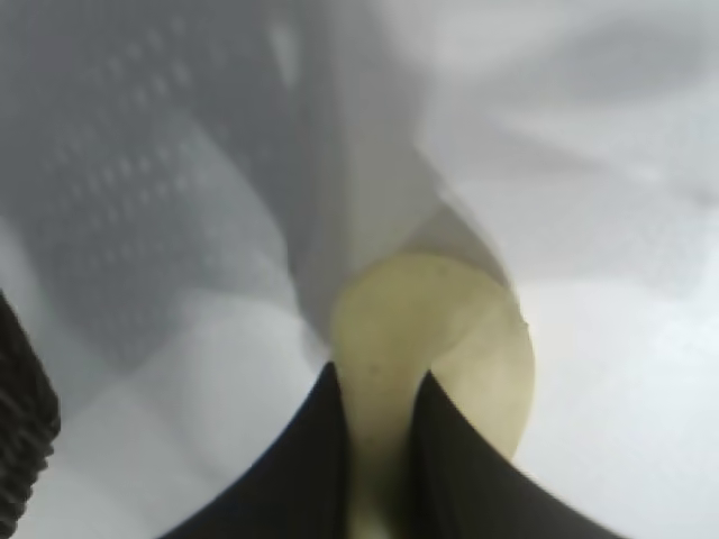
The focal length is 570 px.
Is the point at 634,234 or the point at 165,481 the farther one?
the point at 165,481

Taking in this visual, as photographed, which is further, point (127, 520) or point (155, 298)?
point (127, 520)

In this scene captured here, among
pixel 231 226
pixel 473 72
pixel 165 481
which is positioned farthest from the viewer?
pixel 165 481

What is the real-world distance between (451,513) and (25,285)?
0.538 ft

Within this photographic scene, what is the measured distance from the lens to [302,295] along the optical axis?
161 mm

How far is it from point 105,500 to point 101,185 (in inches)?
5.35

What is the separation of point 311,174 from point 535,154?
53 millimetres

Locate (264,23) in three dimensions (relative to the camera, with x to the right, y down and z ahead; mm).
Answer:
(-22, -52, 128)

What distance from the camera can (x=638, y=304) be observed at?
0.452ft

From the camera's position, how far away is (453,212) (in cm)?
13.8

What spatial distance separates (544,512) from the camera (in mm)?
68

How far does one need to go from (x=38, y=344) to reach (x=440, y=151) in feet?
0.489

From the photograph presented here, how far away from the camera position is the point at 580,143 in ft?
0.406

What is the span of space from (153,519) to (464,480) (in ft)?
0.633

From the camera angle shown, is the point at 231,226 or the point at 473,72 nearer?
the point at 473,72

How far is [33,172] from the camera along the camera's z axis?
16.0 cm

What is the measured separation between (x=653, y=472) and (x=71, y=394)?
18.5 cm

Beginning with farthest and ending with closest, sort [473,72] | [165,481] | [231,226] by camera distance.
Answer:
1. [165,481]
2. [231,226]
3. [473,72]

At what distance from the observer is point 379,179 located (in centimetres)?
13.9

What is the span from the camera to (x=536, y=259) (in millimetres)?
138

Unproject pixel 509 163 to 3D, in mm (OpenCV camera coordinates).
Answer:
(33, -21, 129)

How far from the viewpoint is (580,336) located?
14.5cm

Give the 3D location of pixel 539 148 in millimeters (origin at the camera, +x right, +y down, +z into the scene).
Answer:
(38, -23, 126)
